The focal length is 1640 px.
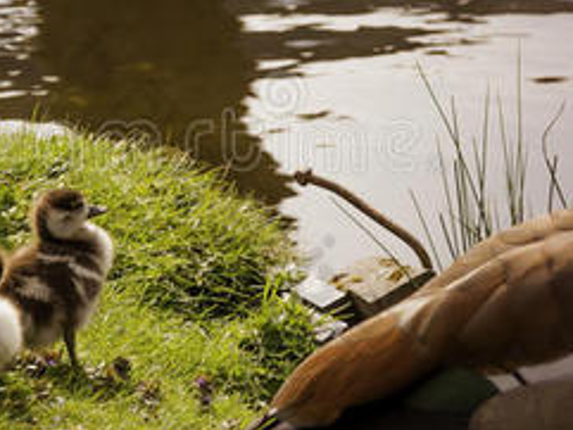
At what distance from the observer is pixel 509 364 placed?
14.0 feet

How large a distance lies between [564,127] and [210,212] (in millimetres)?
2071

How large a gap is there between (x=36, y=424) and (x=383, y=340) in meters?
1.29

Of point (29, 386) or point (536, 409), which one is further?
point (29, 386)

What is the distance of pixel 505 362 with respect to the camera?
14.0 feet

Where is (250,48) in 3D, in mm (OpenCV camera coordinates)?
(-197, -925, 9089)

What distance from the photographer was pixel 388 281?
6.51m

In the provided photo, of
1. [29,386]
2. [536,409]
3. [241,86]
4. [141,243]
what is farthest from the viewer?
[241,86]

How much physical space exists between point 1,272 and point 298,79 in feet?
11.3

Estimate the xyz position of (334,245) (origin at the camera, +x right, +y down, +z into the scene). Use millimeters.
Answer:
(204, 133, 7163)

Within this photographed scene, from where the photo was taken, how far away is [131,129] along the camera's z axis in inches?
318

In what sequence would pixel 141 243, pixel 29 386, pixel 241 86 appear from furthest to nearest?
1. pixel 241 86
2. pixel 141 243
3. pixel 29 386

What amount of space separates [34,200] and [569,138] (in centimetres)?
295

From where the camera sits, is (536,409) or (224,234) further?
(224,234)

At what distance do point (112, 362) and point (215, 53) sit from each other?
12.0ft

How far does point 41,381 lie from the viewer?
543cm

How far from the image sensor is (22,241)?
641 cm

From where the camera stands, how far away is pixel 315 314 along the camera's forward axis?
6.24 meters

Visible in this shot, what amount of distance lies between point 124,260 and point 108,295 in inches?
11.0

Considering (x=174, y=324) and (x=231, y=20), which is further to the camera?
(x=231, y=20)

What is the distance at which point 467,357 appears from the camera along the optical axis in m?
4.30

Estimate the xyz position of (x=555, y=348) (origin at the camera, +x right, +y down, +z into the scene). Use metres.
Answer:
(0.68, 0.34, 4.26)

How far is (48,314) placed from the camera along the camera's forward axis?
5.35 metres
